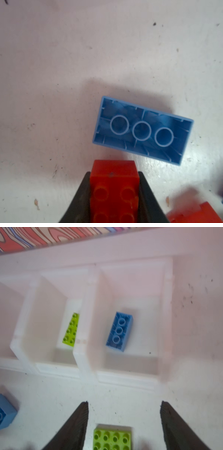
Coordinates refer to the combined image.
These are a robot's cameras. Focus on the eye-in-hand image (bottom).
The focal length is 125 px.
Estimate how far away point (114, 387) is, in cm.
22.9
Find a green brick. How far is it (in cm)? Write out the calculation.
Location: (112, 437)
Opposite edges: (93, 439), (131, 439)
Span in pixels = 131 - 93 = 38 px
True span ≈ 6.2 cm
Distance from the camera = focal length * true span / span in pixels = 125 * 6.2 / 38 = 20.4 cm
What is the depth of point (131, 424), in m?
0.209
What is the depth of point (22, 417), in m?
0.259
